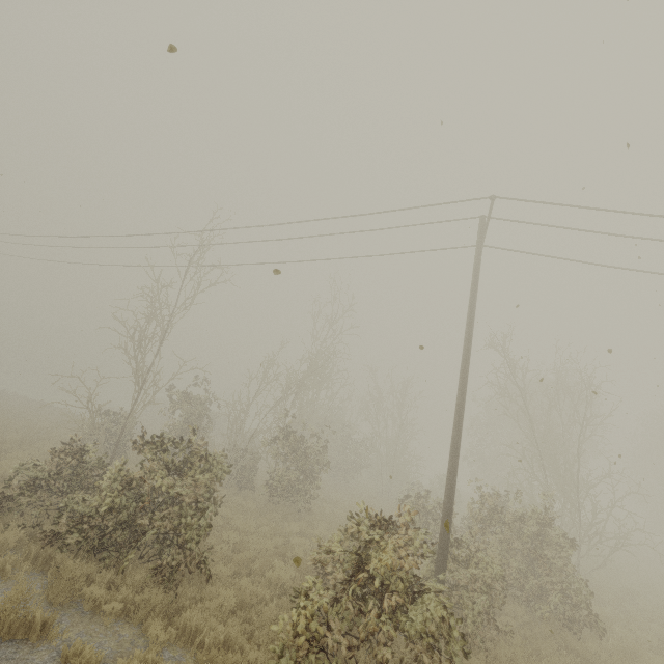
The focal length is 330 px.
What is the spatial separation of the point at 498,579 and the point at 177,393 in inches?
619

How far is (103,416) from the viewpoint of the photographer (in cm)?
1814

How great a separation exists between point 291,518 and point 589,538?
13.0 m

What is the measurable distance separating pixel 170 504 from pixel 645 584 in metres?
23.1

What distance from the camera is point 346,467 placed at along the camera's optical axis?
25.0 m

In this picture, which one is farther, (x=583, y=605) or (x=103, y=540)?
(x=583, y=605)

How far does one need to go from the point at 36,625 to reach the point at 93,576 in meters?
1.89

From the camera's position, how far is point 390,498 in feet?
80.8

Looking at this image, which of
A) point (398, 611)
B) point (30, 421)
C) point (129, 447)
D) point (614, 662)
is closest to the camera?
point (398, 611)

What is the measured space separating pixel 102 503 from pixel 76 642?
3.37 meters

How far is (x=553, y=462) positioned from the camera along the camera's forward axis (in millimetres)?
16219

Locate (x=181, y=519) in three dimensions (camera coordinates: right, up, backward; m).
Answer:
(-3.65, -4.53, -8.02)

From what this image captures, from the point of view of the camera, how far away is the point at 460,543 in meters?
9.20

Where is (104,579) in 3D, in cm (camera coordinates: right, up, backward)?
(-486, -528, -709)

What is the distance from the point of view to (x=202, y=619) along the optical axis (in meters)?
6.61

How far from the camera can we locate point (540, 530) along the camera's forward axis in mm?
11227

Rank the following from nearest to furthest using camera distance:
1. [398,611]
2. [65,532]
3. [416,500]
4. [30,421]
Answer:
[398,611]
[65,532]
[416,500]
[30,421]

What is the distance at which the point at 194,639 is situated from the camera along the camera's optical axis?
6410mm

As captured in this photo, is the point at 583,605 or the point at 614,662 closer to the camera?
the point at 614,662

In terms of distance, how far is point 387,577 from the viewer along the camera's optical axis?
5488 mm

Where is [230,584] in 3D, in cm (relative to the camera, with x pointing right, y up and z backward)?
(-252, -629, -827)

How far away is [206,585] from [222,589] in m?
0.38

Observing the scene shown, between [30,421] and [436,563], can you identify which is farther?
[30,421]
